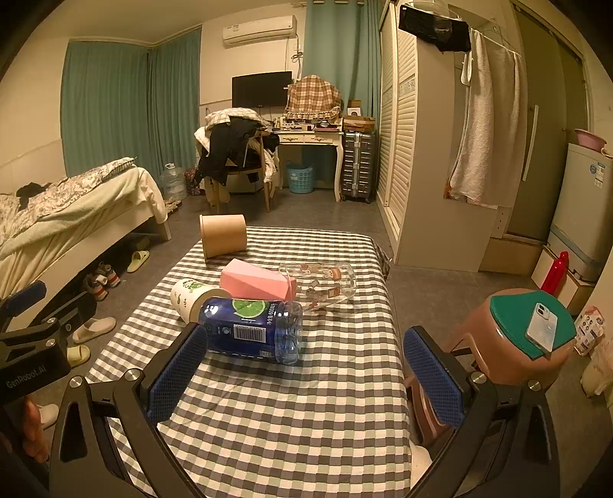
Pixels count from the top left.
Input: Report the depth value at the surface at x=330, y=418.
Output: Close to 19 centimetres.
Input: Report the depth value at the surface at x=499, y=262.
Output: Close to 120 centimetres.
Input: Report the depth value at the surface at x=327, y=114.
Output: Close to 211 centimetres.
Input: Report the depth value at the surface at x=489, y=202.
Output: Close to 99 centimetres.
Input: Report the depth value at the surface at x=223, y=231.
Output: Close to 42 centimetres.
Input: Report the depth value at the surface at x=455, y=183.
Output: Close to 100 centimetres.
